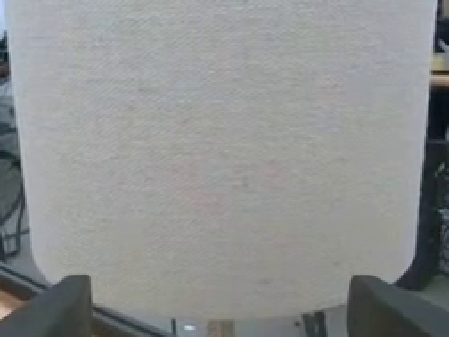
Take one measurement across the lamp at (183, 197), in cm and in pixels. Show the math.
Real size ≈ 13.4 cm
Edges: (27, 197), (417, 197)
Size in pixels = 417 - 27 = 390 px
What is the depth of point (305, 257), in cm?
19.0
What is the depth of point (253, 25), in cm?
17.3
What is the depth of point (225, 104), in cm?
17.9
